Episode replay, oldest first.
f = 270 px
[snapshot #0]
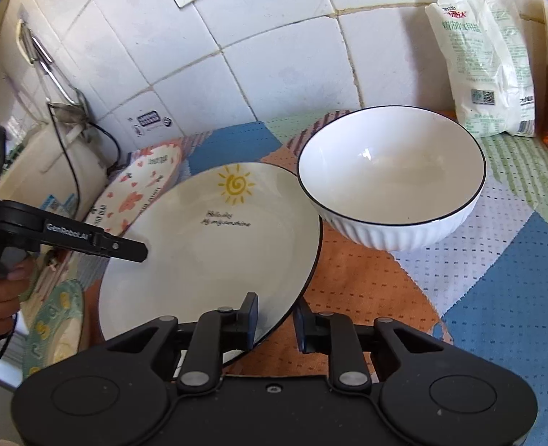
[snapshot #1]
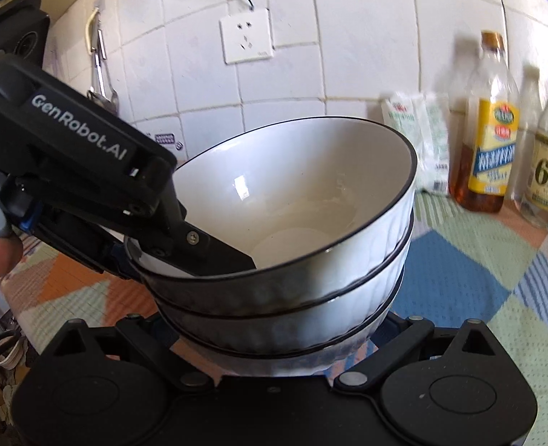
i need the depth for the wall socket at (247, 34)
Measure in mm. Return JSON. {"answer_mm": 368}
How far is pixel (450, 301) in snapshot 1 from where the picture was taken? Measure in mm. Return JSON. {"answer_mm": 189}
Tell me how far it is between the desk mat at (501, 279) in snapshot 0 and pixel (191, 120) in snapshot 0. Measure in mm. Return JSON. {"answer_mm": 446}
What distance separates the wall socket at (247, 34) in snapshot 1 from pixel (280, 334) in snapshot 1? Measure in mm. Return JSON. {"answer_mm": 459}
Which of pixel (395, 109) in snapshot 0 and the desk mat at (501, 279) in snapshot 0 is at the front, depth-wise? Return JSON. {"answer": "desk mat at (501, 279) in snapshot 0"}
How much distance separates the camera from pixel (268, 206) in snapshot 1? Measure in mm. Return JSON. {"answer_mm": 150}
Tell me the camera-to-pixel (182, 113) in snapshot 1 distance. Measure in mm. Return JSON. {"answer_mm": 505}
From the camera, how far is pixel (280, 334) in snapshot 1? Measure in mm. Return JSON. {"answer_mm": 71}
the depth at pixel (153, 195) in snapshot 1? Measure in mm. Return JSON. {"answer_mm": 69}
